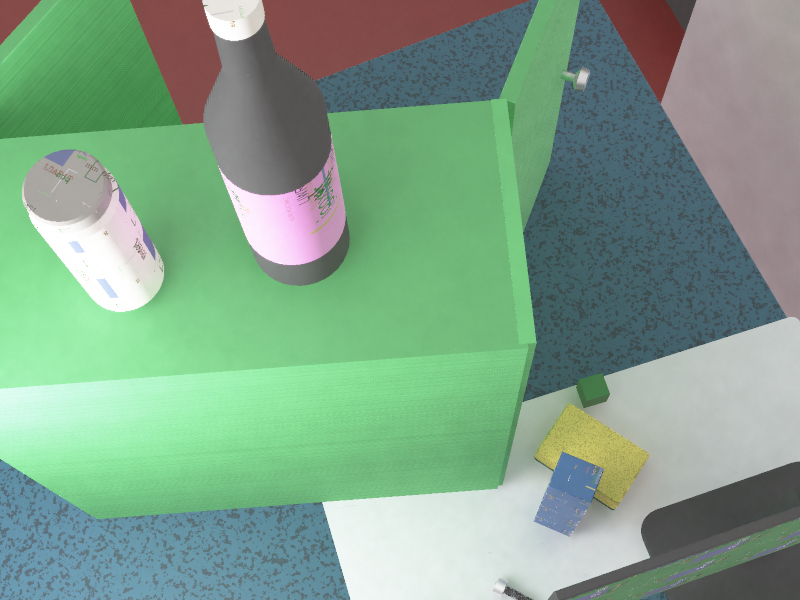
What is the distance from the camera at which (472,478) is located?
120.8 cm

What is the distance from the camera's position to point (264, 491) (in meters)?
1.20

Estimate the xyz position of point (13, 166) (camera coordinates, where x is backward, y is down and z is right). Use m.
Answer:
(-0.882, -0.107, -0.311)

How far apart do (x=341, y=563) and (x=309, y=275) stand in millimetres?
530

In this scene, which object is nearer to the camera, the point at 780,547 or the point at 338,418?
the point at 338,418

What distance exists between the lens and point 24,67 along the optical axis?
947 millimetres

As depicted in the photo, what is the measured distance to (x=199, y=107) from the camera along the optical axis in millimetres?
2331

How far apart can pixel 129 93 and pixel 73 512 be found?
49.8 centimetres

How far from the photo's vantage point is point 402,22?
2392 millimetres

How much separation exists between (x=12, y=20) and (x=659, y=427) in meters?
1.80

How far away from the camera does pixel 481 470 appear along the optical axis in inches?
46.24

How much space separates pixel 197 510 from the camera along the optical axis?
1266mm

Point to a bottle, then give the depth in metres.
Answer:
(274, 150), 0.653 metres

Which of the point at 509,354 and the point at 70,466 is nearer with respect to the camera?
the point at 509,354

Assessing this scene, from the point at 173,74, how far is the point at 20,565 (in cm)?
136.2

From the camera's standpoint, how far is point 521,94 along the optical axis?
906mm

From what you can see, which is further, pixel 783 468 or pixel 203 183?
pixel 783 468

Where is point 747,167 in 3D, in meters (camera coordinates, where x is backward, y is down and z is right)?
(-1.777, -0.215, 0.563)

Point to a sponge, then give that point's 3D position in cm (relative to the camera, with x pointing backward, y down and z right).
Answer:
[596,450], at (-124.2, 17.1, 22.3)
